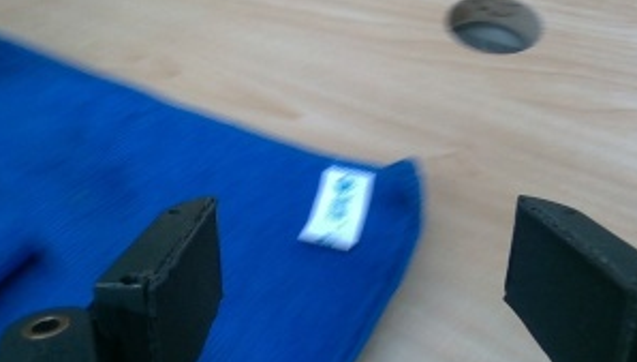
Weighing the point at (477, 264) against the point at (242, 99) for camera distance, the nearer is the point at (477, 264).
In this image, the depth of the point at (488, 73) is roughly 227 millimeters.
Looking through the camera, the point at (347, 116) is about 217 millimeters away.
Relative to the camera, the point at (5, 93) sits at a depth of 237 millimeters.
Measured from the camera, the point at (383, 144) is 206 millimeters away.
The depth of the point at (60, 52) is 258 millimeters.
